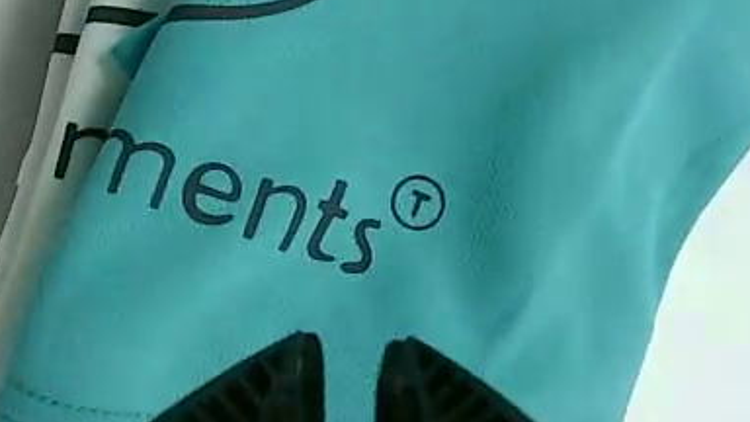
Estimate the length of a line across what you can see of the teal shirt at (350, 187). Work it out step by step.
Physical size ~ 12.4 cm
Edge pixels: (133, 77), (647, 338)
Apparent size = sqrt((647 - 133)**2 + (338 - 77)**2) = 576 px
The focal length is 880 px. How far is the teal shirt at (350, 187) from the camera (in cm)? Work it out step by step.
Depth = focal length * physical size / apparent size = 880 * 12.4 / 576 = 18.9 cm
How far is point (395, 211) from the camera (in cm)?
18.8
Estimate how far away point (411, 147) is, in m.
0.187
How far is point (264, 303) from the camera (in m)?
0.183
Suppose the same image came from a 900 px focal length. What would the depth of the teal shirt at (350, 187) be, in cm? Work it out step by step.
Depth = focal length * physical size / apparent size = 900 * 12.4 / 576 = 19.4 cm
